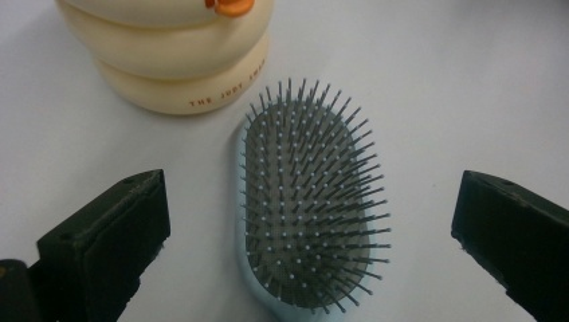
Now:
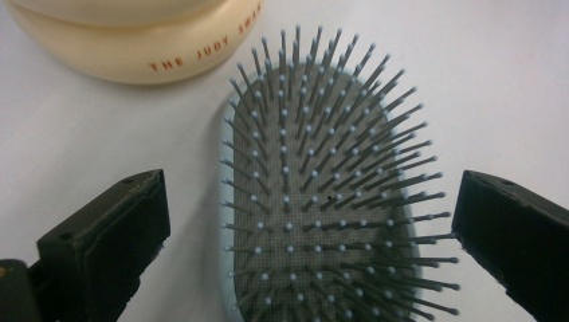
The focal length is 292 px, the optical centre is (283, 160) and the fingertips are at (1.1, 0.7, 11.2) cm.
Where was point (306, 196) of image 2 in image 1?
[295, 202]
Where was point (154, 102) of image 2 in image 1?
[187, 127]
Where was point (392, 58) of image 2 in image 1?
[353, 100]
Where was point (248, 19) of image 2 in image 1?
[256, 70]
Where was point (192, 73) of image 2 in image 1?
[216, 107]
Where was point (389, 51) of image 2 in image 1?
[352, 95]
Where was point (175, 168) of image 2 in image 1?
[201, 173]
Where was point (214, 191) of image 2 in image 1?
[231, 189]
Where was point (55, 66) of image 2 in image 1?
[117, 100]
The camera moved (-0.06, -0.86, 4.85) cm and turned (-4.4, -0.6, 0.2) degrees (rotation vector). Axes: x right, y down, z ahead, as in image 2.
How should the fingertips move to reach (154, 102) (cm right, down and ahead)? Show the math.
Same point in image 1: (187, 127)
Lens distortion: small
Corrected for the turn = (187, 127) rotated by (4.4, 0.6, -0.2) degrees = (189, 105)
Disparity in x = 189 - 154 = 35 px
Pixels from centre = 189 - 283 = -94 px
Depth = (focal length × move right - pixels from centre × move ahead) / disparity = (292 × (-0.06) - (-94) × 4.85) / 35 = (-17.52 - (-455.9)) / 35 = 438.38 / 35 = 12.5 cm
Right of the camera = (x - centre x) × depth / focal length = (154 - 283) × 12.5 / 292 = -5.5 cm
Down from the camera = (y - centre y) × depth / focal length = (102 - 160) × 12.5 / 292 = -2.5 cm
From the fingertips = (right, down, depth) - fingertips = (-5.5, -2.5, 12.5) - (1.1, 0.7, 11.2) = (-6.6, -3.2, 1.3) cm
Between the fingers? no
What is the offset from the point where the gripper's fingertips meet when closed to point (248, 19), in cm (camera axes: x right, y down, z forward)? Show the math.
Same point in image 1: (256, 70)
Lens distortion: small
Corrected for the turn = (256, 70) rotated by (4.4, 0.6, -0.2) degrees = (258, 45)
Disparity in y = 45 - 19 = 26 px
Pixels from centre = 45 - 160 = -115 px
Depth = (focal length × move down - pixels from centre × move ahead) / disparity = (292 × (-0.86) - (-115) × 4.85) / 26 = (-251.12 - (-557.75)) / 26 = 306.63 / 26 = 11.8 cm
Right of the camera = (x - centre x) × depth / focal length = (248 - 283) × 11.8 / 292 = -1.4 cm
Down from the camera = (y - centre y) × depth / focal length = (19 - 160) × 11.8 / 292 = -5.7 cm
From the fingertips = (right, down, depth) - fingertips = (-1.4, -5.7, 11.8) - (1.1, 0.7, 11.2) = (-2.5, -6.4, 0.6) cm
Between the fingers? no
